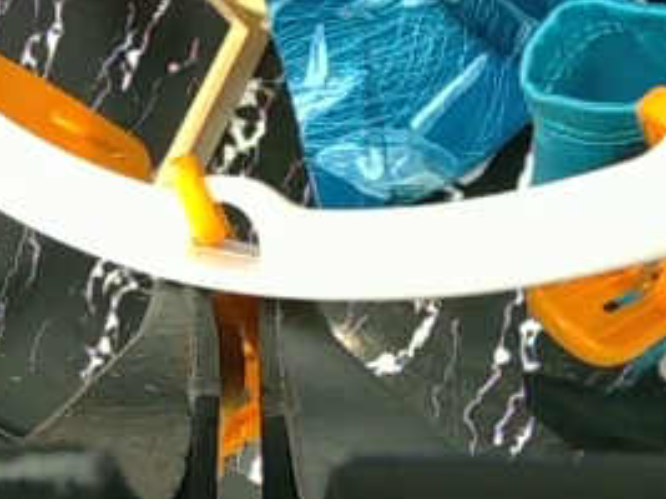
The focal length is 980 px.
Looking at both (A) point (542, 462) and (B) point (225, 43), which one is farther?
(B) point (225, 43)

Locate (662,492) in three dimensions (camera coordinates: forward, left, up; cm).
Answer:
(3.6, -1.1, -0.8)

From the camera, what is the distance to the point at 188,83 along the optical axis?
0.567 meters

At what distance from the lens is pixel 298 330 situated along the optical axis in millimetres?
112

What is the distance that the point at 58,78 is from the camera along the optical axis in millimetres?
601

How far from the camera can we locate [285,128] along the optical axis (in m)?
0.540

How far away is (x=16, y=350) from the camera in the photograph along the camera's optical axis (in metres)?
0.567

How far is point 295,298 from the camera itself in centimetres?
12.3

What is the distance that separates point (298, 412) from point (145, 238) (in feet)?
0.166

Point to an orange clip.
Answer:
(245, 402)

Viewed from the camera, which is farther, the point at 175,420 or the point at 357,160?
the point at 357,160

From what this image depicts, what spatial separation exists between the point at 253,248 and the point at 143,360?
3.0 centimetres

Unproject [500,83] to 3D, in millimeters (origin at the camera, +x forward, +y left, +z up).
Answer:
(447, -76, 76)

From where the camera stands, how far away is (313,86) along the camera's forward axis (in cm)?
47.3

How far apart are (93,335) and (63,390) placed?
35 mm

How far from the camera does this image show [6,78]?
0.160m

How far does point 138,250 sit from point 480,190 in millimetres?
379
